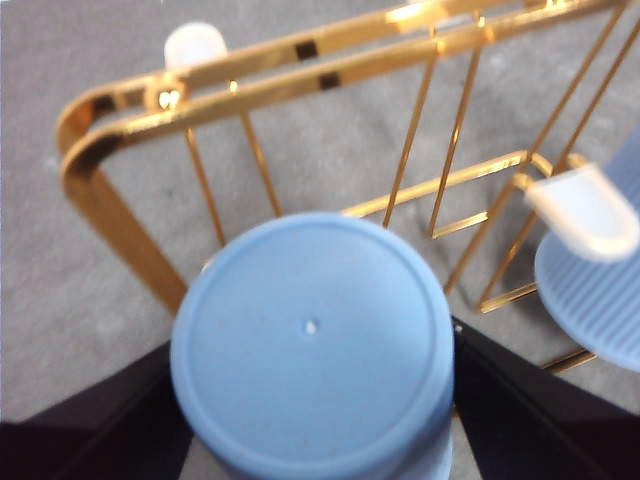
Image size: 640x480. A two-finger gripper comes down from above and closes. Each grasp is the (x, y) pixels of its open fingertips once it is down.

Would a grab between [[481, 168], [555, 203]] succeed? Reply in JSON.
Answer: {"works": true}

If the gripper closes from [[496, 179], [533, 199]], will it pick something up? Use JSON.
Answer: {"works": true}

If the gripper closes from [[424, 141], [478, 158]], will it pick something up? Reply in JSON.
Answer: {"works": true}

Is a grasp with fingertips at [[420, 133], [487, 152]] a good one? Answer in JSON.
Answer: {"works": true}

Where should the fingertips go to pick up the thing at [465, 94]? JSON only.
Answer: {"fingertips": [[427, 118], [486, 137]]}

